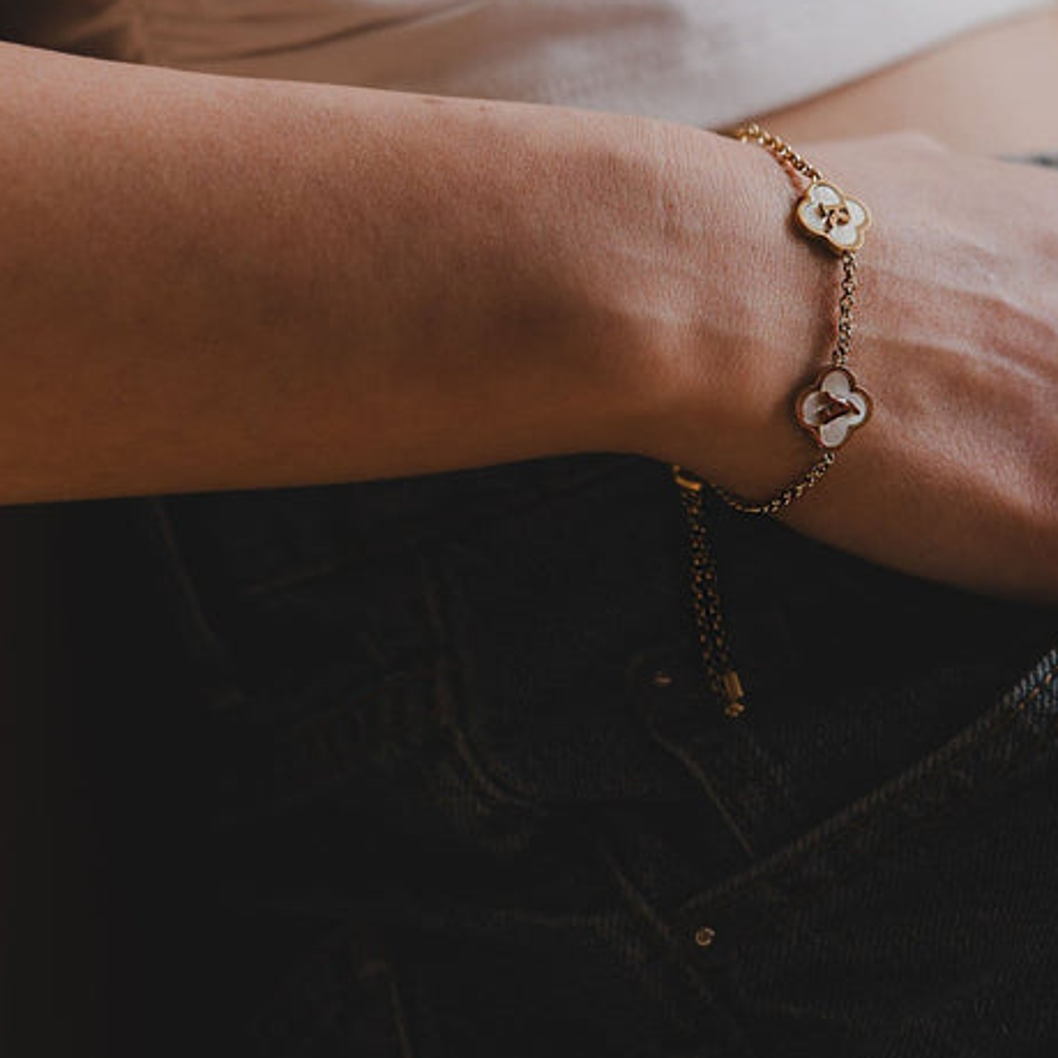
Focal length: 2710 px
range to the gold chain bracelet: 41.2 cm
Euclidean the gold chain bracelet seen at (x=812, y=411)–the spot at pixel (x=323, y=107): 8.6 cm
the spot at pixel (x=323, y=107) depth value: 39.9 cm
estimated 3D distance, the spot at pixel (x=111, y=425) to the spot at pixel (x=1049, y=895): 15.5 cm
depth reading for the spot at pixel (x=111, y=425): 38.8 cm
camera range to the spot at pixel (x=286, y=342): 38.8 cm
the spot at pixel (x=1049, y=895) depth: 41.0 cm
